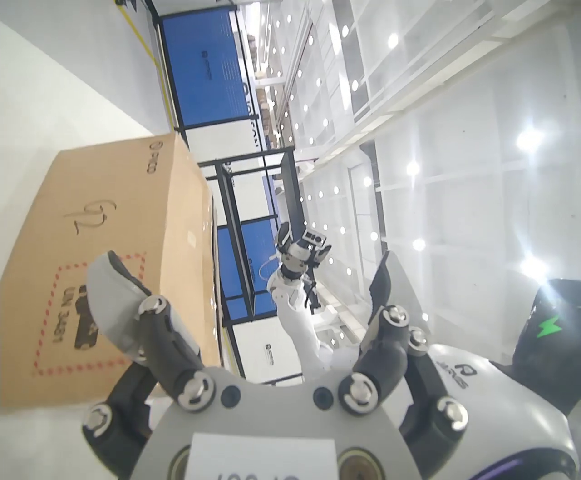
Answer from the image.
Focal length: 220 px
Input: Please compute the straight-line distance between the box at (121, 224) and the surface at (420, 396). Use m.
Output: Around 0.25 m
Input: Please compute the straight-line distance between the surface at (465, 231) and the surface at (138, 218). Use m.
Output: Around 5.16 m
Input: Please compute the straight-line distance between the surface at (192, 153) and the surface at (145, 125). Use m.
Output: Around 1.00 m
Input: Please compute the straight-line distance between the surface at (227, 191) and the surface at (169, 116). Use m.
Output: Around 2.42 m
Input: At what distance from the camera does the box at (121, 224) appear in m?
Output: Around 0.20 m
Input: Does the camera see the surface at (192, 153) at a greater distance than the surface at (227, 191)?
Output: Yes
